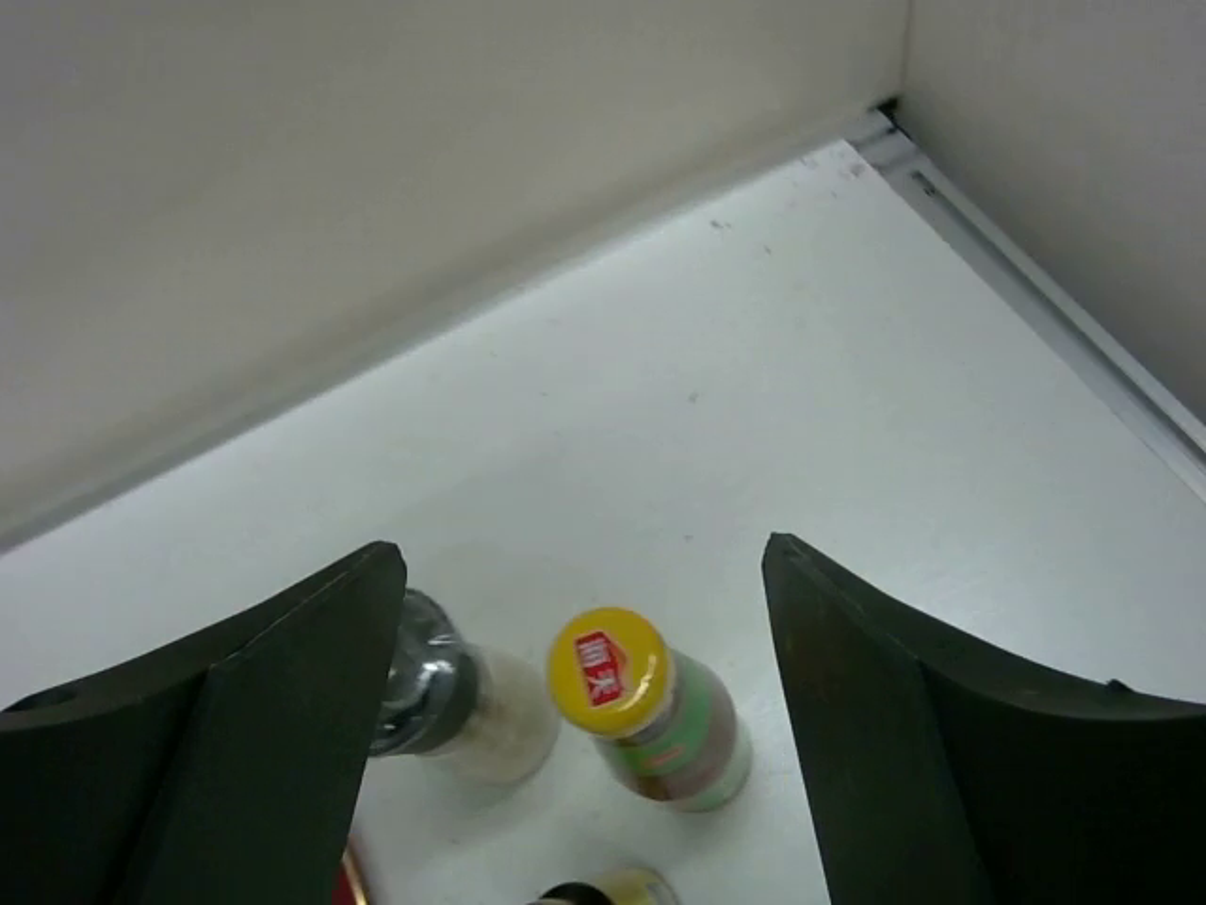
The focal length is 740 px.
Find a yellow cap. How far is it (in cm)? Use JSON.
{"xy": [609, 658], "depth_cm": 18.7}
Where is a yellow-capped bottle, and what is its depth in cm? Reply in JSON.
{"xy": [660, 715], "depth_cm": 19.1}
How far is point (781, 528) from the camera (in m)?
0.399
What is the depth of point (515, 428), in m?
0.471
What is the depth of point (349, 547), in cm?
45.7
